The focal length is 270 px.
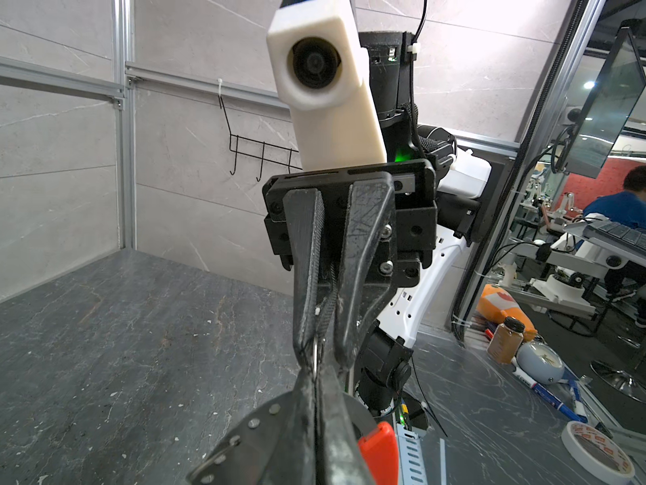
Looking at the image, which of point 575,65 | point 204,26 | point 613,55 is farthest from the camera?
point 204,26

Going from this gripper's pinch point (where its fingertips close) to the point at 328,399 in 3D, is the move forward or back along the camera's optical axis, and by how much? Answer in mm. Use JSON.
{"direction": "back", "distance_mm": 18}

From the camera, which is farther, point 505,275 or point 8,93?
point 505,275

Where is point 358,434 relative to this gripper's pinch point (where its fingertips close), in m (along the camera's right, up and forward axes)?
(0.017, -0.025, 0.016)

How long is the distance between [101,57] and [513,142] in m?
1.01

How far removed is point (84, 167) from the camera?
66.7cm

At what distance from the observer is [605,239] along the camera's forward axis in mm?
490

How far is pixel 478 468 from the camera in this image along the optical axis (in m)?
0.46

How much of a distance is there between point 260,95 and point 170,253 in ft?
1.80

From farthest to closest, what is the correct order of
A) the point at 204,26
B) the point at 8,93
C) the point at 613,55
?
1. the point at 204,26
2. the point at 8,93
3. the point at 613,55

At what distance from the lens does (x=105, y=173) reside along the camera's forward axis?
73.1cm

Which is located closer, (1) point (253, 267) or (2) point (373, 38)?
(2) point (373, 38)

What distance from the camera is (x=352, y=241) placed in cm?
11.8

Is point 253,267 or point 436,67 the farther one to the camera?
point 253,267

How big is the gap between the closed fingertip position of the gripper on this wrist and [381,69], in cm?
18.9

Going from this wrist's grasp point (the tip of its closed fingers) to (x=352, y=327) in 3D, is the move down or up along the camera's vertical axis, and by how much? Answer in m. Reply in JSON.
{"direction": "up", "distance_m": 0.017}

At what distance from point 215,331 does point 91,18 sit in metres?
0.73

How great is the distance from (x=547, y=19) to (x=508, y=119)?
0.19 meters

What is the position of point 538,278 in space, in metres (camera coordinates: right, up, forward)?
(0.937, -0.144, 1.208)

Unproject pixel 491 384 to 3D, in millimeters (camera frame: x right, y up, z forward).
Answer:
(378, -296, 631)

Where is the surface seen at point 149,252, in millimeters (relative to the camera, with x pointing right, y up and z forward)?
(-571, -28, 877)

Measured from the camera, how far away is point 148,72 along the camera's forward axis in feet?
2.22

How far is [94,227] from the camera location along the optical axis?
0.73m

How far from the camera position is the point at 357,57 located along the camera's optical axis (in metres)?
0.10

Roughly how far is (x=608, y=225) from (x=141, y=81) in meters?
1.15

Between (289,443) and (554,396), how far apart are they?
2.595ft

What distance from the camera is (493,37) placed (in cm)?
57.9
